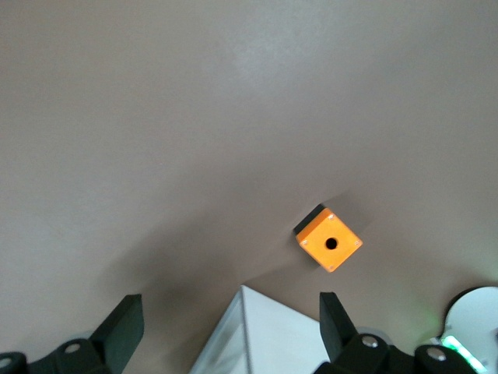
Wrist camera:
Give the straight-line distance between the orange box at 322,234 and the tool tip. I need it in metres. Leave out the unit.
0.339
